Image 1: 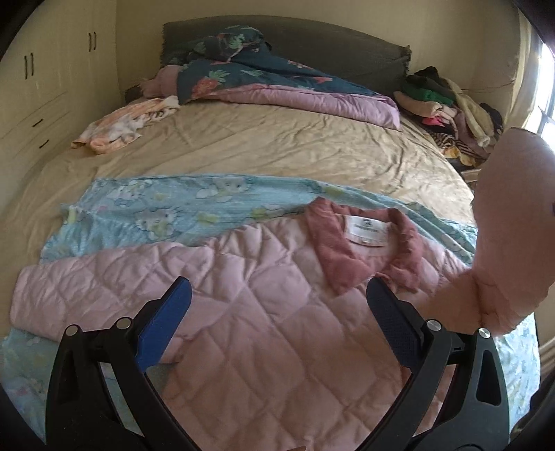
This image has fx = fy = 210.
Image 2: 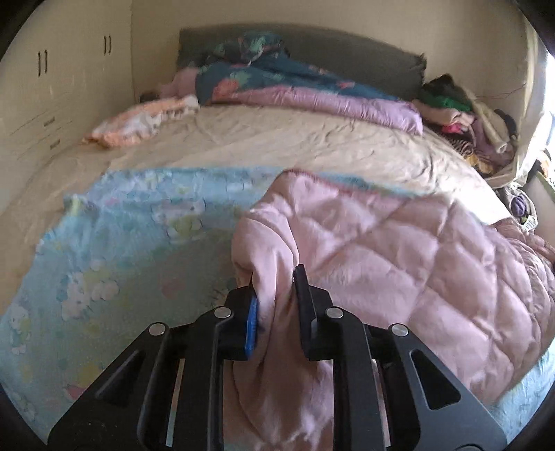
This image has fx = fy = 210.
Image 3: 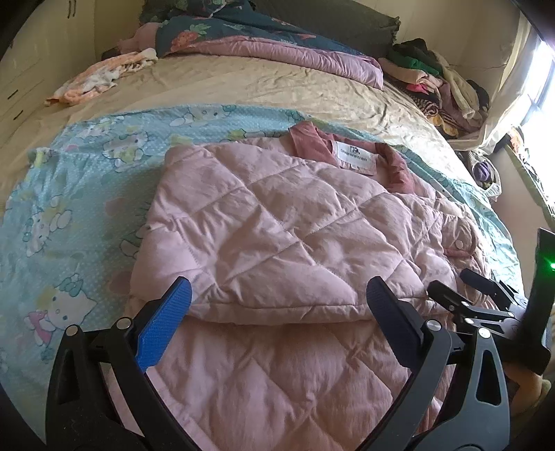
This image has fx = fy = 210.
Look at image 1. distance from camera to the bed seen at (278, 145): 64.0 cm.
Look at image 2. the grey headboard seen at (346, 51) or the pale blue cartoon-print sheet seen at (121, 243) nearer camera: The pale blue cartoon-print sheet.
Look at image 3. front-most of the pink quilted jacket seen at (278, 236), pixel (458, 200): The pink quilted jacket seen at (278, 236).
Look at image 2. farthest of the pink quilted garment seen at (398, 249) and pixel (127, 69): Pixel (127, 69).
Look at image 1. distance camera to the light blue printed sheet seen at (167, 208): 39.0 cm.
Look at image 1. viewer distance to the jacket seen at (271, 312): 25.8 cm.
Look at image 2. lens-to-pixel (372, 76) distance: 132.6 cm.
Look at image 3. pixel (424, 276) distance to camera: 17.6 cm.
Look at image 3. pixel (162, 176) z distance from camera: 19.6 cm.
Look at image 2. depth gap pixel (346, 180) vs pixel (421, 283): 27.1 cm.
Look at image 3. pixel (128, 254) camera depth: 19.3 cm.
